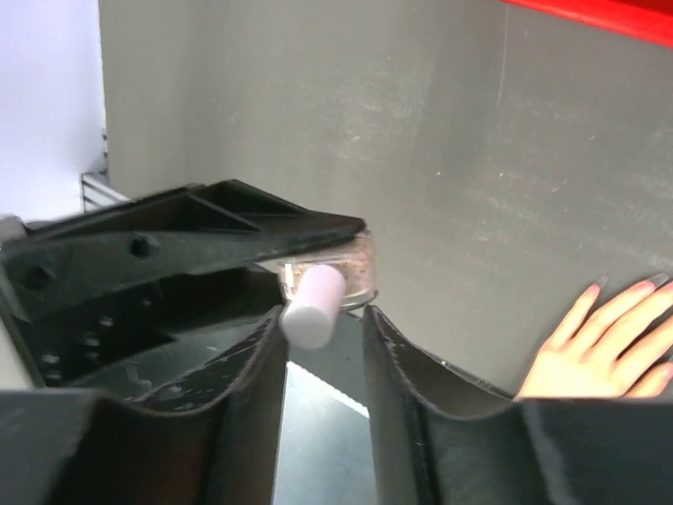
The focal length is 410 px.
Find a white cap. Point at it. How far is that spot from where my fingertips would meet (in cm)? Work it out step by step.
Where the fingertips would meet: pixel (326, 311), depth ≈ 14.9 cm
White cap: pixel (309, 316), depth ≈ 12.2 cm
Ahead = object depth − fingertip depth = 12.2 − 14.9 = -2.7 cm
Right of the fingertips ≈ -0.4 cm
Down from the fingertips ≈ -0.2 cm
Distance = √(ahead² + right² + down²) = √((-2.7)² + (-0.4)² + (-0.2)²) = 2.7 cm
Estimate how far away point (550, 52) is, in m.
0.319
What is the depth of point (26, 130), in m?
0.633
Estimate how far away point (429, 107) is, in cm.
38.1
